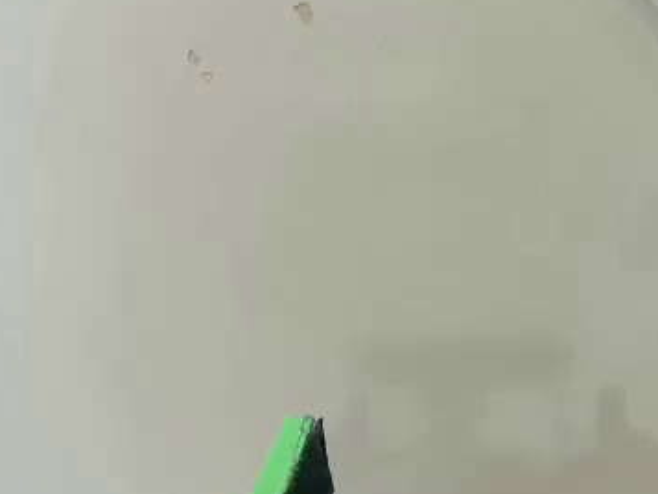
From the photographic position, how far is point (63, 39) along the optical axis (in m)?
0.341

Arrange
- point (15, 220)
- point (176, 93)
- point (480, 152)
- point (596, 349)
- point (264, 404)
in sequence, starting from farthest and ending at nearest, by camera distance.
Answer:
1. point (15, 220)
2. point (176, 93)
3. point (264, 404)
4. point (480, 152)
5. point (596, 349)

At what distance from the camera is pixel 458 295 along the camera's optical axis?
24.9cm

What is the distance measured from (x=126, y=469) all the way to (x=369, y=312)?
0.142 m

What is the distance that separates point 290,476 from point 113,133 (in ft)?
0.793

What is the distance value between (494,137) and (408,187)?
0.039m

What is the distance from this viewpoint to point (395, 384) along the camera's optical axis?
0.834 feet

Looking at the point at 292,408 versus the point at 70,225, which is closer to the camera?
the point at 292,408

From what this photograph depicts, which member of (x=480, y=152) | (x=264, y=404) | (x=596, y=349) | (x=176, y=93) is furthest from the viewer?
(x=176, y=93)

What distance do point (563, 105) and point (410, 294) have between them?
94 mm

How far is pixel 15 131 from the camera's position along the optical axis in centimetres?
34.5

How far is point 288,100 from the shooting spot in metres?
0.284

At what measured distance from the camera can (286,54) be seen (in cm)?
28.7

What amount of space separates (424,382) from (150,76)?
0.194 metres

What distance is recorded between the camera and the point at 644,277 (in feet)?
0.737

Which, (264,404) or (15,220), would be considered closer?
(264,404)

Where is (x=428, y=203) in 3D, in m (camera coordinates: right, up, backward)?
(0.038, 0.017, -0.257)

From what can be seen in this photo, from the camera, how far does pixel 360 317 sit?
0.860 ft

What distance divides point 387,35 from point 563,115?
81mm

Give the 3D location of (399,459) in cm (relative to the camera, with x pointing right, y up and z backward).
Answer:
(2.6, -8.3, -25.1)

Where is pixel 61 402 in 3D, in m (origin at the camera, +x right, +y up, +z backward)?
(-0.135, -0.078, -0.313)

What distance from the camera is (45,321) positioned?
12.66 inches

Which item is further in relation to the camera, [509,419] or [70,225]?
[70,225]
